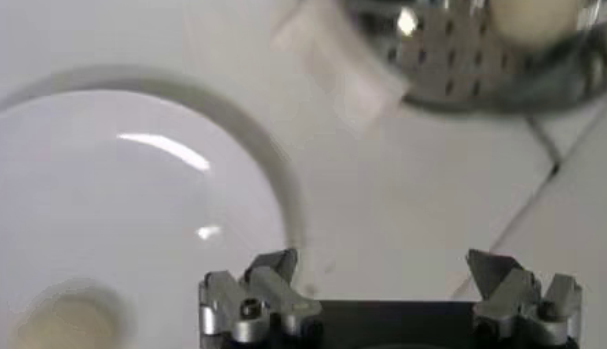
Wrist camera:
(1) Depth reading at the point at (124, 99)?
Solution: 41.4 cm.
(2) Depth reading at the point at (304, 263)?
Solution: 50.0 cm.
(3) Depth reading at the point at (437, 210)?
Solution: 51.7 cm.
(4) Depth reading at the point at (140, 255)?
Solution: 46.3 cm.
